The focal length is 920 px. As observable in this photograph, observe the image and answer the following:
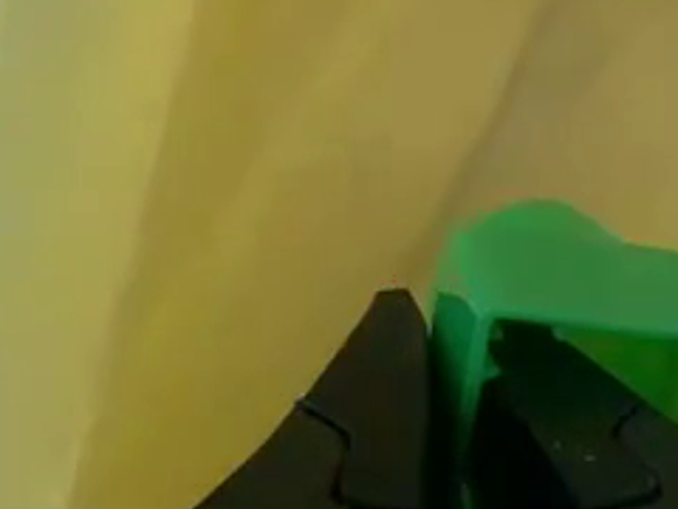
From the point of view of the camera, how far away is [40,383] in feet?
0.604

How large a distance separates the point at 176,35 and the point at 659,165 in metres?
0.098

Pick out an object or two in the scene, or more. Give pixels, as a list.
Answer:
- green block (631, 357)

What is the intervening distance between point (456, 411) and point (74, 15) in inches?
4.86

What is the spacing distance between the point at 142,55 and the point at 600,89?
90 millimetres

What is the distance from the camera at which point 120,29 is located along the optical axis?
177 millimetres

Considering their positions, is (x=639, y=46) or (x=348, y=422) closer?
(x=348, y=422)

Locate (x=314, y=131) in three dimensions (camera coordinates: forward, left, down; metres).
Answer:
(0.178, 0.005, -0.024)

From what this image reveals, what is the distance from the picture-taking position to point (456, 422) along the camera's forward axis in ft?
0.303

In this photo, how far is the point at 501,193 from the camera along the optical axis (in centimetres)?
17.8

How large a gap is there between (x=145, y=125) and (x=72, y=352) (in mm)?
47

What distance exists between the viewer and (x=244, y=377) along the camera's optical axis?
183 mm

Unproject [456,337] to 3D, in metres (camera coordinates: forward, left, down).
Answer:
(0.093, -0.012, 0.008)

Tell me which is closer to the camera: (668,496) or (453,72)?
(668,496)

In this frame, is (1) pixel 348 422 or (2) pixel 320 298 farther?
(2) pixel 320 298

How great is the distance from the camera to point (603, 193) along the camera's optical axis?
0.177 meters

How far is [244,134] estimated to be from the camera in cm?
17.9

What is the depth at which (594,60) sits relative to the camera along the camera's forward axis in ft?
0.574
